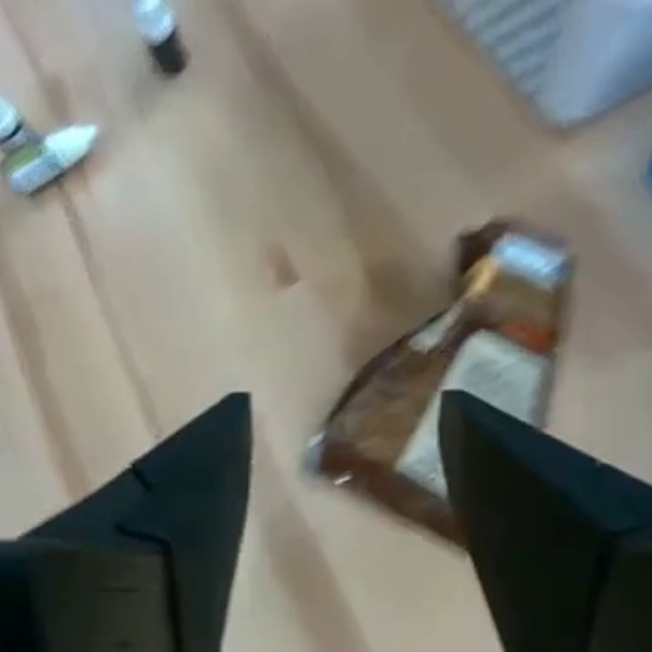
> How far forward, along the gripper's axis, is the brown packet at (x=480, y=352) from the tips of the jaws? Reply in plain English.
Projected onto the approach axis, the distance from the fingertips to the brown packet comes to 10.5 cm.
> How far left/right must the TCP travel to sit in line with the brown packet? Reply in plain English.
The side offset from the fingertips to the brown packet works out to 5.5 cm to the right.
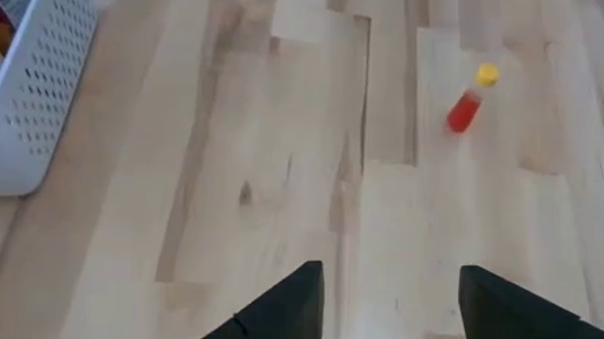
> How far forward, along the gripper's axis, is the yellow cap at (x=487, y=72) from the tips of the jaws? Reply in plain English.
Projected onto the approach axis, the distance from the fingertips to the yellow cap at (x=487, y=72) comes to 23.8 cm.
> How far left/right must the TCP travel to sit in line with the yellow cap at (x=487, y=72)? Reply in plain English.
The side offset from the fingertips to the yellow cap at (x=487, y=72) works out to 8.7 cm to the right.
